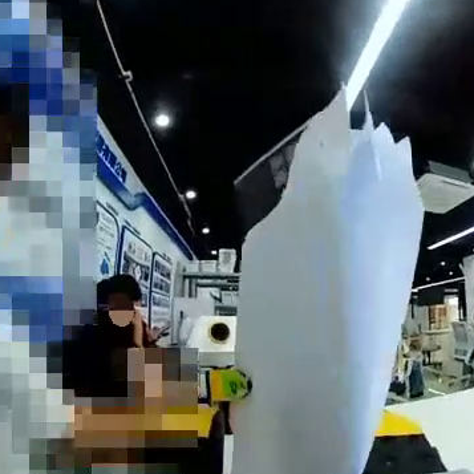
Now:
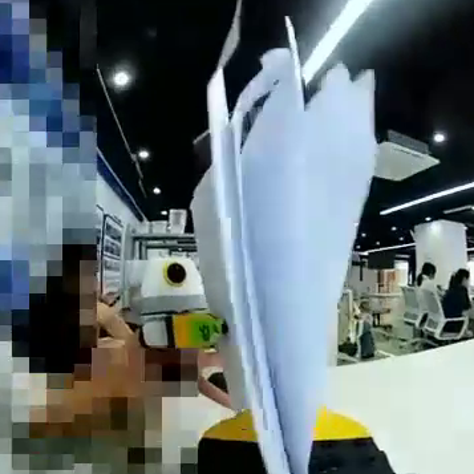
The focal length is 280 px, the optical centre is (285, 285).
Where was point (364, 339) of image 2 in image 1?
[413, 378]
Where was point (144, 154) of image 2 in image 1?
[191, 194]
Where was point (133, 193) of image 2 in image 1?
[182, 232]
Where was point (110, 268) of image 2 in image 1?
[159, 304]
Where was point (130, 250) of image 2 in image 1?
[180, 287]
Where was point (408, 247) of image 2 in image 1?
[457, 281]
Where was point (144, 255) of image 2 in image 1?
[194, 293]
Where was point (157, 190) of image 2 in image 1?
[206, 230]
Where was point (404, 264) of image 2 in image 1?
[454, 299]
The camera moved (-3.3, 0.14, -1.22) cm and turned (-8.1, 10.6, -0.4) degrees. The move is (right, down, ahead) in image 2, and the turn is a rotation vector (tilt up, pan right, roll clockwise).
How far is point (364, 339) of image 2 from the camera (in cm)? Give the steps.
In image 1: (413, 378)
Lens distortion: too large to triangulate
Depth by eye ≈ 330.0 cm
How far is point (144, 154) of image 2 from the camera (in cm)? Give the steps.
In image 1: (191, 194)
Lens distortion: too large to triangulate
Depth by eye ≈ 322.1 cm
